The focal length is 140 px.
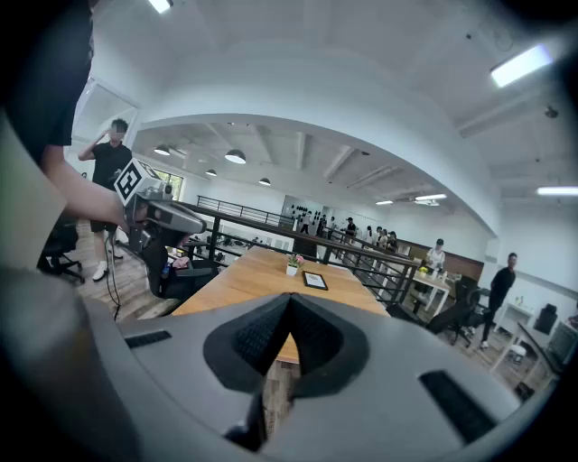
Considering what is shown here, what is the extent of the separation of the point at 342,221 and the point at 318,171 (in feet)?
7.909

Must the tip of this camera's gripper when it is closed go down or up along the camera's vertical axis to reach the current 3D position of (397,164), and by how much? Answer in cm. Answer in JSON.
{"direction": "up", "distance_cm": 86.2}

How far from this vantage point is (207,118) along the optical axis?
1.312 meters

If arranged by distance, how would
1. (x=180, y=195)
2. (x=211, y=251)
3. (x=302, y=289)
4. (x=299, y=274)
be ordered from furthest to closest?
(x=180, y=195)
(x=211, y=251)
(x=299, y=274)
(x=302, y=289)

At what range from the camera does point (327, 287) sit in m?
0.823

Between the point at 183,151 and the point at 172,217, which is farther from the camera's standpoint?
the point at 183,151

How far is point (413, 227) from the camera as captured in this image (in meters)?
4.404

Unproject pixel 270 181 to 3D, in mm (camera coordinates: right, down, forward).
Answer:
(-888, -2063, 5696)

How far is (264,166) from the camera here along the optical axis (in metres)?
5.615

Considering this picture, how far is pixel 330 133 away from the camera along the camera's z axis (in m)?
1.286

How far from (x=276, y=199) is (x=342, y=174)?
10.097 feet

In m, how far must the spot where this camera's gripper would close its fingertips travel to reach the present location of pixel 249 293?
0.566

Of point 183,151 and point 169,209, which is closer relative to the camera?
point 169,209

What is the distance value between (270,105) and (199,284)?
1.849 meters

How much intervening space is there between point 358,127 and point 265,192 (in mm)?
5123

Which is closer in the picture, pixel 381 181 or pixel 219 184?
pixel 381 181

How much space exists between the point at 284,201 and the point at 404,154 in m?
5.125

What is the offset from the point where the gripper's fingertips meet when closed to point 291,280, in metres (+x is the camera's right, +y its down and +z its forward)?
(0.008, 0.267, 0.724)

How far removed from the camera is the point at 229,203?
235.32 inches

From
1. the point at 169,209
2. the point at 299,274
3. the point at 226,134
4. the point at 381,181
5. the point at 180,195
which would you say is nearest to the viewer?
the point at 169,209

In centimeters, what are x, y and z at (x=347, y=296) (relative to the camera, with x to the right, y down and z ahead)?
(35.4, 42.3, 77.7)

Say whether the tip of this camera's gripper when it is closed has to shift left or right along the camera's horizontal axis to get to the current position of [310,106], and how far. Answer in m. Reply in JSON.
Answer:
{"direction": "right", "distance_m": 0.214}

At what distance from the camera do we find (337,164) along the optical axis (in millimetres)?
4629

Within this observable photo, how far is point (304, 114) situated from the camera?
118.7cm

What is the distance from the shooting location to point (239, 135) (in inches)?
156.60

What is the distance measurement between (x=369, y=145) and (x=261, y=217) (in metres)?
5.404

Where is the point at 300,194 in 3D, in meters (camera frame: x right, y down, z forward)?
(0.394, -1.496, 5.720)
